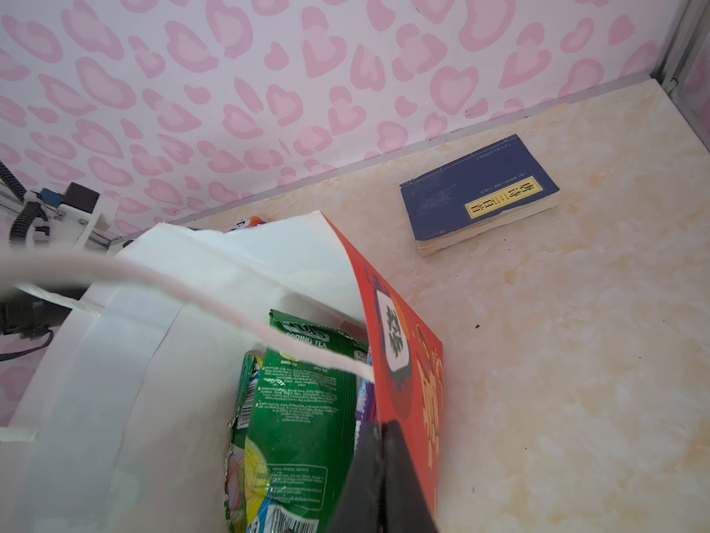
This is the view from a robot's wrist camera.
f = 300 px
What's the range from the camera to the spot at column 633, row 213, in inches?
12.5 inches

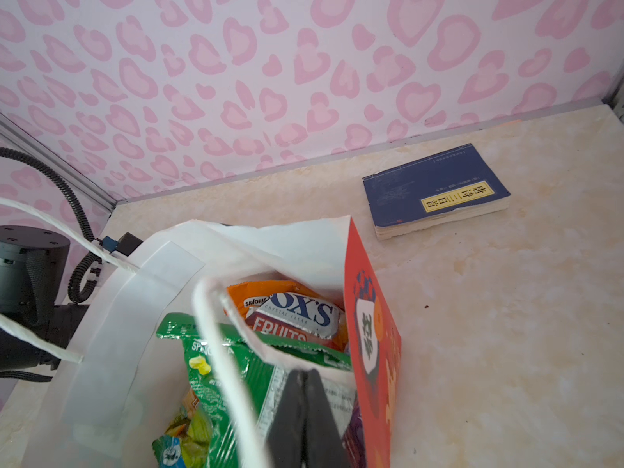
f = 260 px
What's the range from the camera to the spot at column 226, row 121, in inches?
21.8 inches

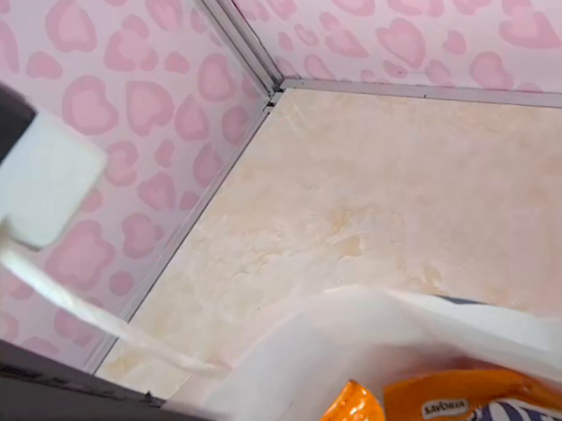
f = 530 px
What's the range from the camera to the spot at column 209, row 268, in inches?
28.4 inches

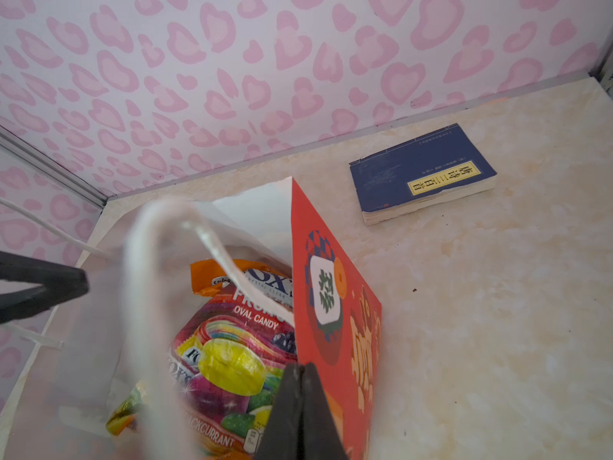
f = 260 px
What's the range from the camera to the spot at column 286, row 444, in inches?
2.4 inches

